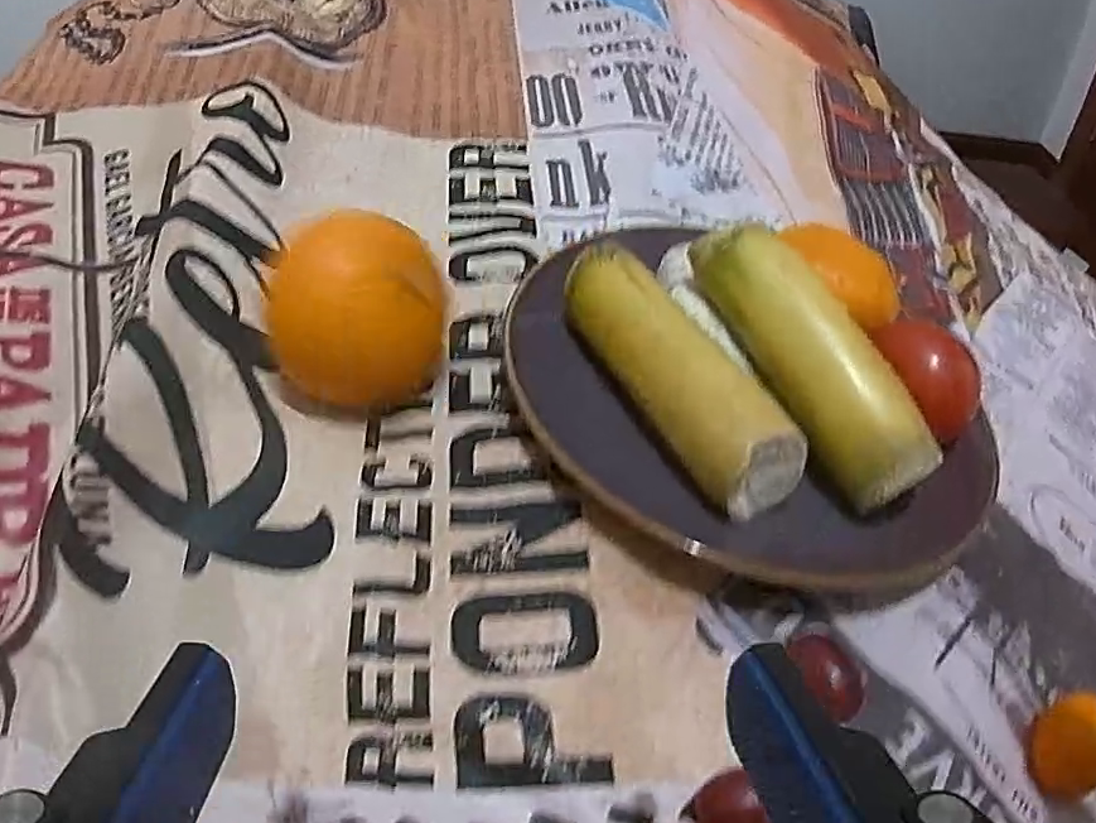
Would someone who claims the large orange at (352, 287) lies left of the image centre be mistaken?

No

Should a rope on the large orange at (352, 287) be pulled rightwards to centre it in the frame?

Yes

